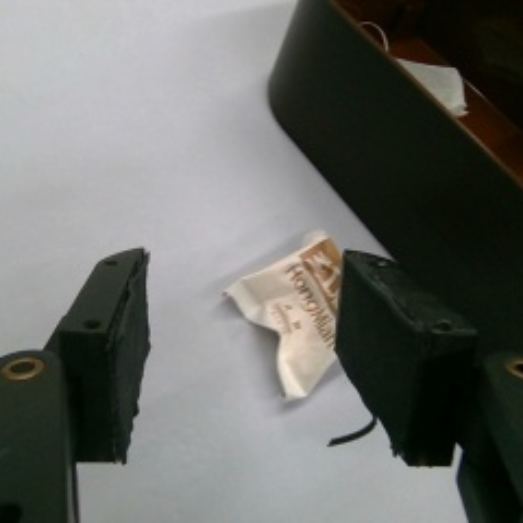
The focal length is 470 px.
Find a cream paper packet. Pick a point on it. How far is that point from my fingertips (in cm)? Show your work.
Where the fingertips would meet: pixel (245, 288), depth ~ 11.2 cm
Cream paper packet: pixel (284, 297), depth ~ 17.2 cm
Ahead = object depth - fingertip depth = 17.2 - 11.2 = 6.0 cm
Right of the fingertips ~ 2.0 cm
Down from the fingertips ~ 0.7 cm
Straight-line distance = sqrt(ahead**2 + right**2 + down**2) = sqrt(6.0**2 + 2.0**2 + 0.7**2) = 6.4 cm
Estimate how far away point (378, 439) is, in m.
0.159
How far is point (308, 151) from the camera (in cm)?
21.4
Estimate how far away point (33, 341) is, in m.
0.154
